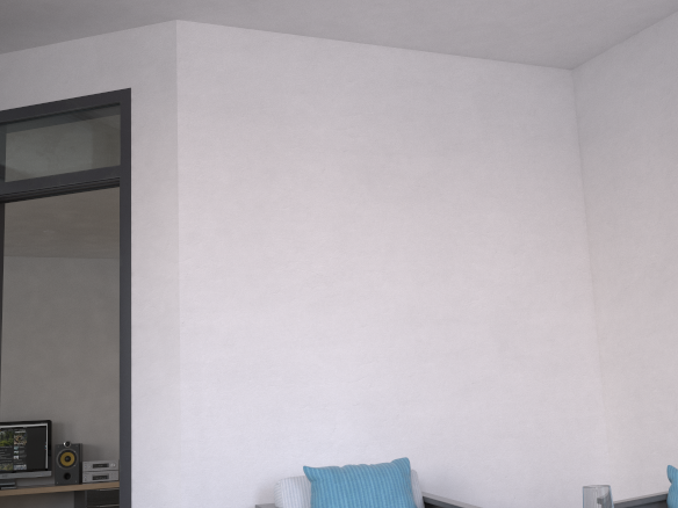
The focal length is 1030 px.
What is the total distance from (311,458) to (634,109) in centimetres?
243

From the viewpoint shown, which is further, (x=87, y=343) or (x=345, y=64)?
(x=87, y=343)

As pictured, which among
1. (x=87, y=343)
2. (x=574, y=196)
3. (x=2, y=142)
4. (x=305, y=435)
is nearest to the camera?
(x=305, y=435)

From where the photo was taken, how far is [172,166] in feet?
15.7

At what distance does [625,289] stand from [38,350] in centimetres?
559

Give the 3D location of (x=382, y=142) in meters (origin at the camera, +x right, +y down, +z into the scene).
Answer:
(0.22, -0.57, 5.23)

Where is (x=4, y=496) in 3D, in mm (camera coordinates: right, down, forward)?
(-2766, 2009, 8797)

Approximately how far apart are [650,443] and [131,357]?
2.57 metres

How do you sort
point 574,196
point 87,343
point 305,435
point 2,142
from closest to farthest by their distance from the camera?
point 305,435, point 2,142, point 574,196, point 87,343

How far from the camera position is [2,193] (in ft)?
16.8

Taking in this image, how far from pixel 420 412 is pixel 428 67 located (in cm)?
180

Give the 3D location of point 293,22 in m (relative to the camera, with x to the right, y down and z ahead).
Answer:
(-0.22, -1.13, 4.98)

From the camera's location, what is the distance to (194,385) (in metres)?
4.63

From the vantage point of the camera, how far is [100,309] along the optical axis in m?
9.37

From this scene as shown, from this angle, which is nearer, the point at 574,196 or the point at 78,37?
the point at 78,37

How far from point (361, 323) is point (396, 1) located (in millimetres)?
1542

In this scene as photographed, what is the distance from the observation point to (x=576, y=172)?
5684 mm

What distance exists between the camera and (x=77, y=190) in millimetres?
5058

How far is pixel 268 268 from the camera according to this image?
4864 millimetres

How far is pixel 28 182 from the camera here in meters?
5.08

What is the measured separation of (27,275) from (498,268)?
17.1ft

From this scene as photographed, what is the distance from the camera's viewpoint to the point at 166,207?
477 cm

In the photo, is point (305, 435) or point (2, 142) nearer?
point (305, 435)
